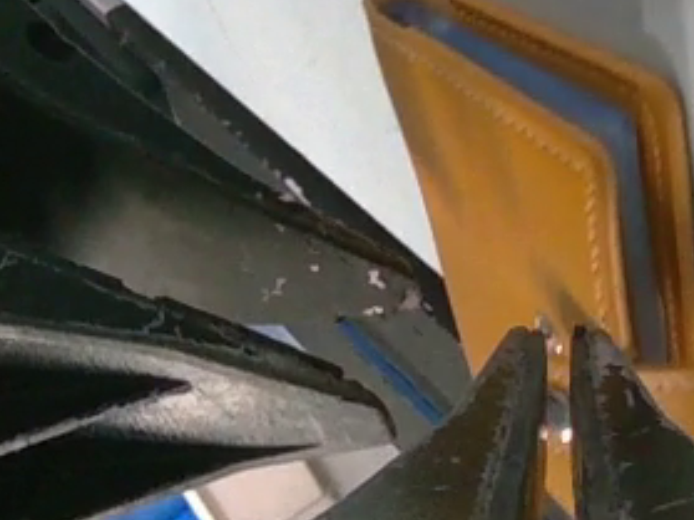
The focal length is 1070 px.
Query: What's the depth to the spot at [473, 434]?
Result: 101 mm.
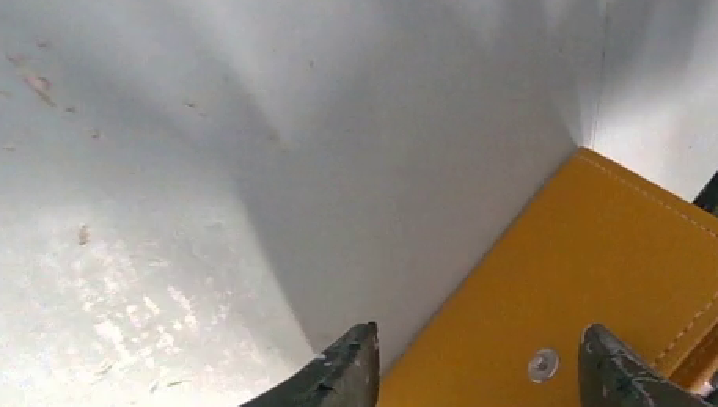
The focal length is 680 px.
Query: What's the depth to the spot at [74, 198]?
Result: 133 mm.
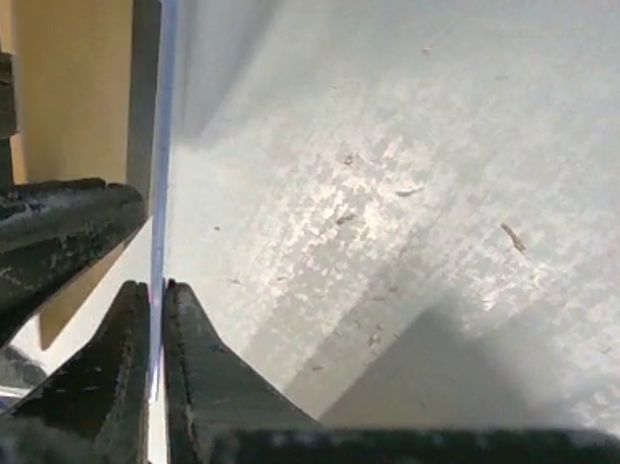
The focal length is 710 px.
Query: What's the depth to the spot at [610, 405]?
Result: 170 mm.
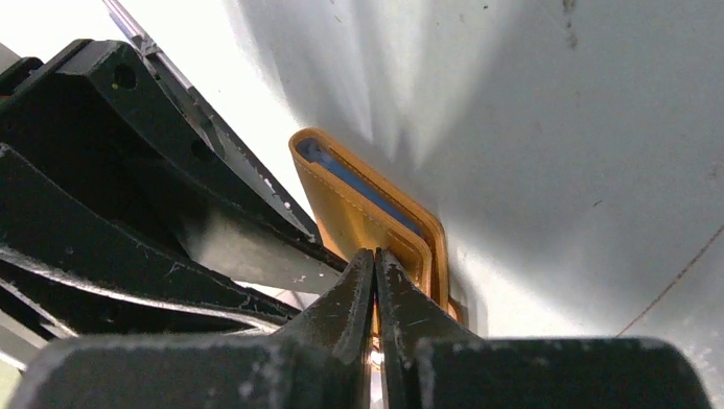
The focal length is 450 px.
Query: What's the depth to the spot at [672, 201]?
Result: 63 mm.
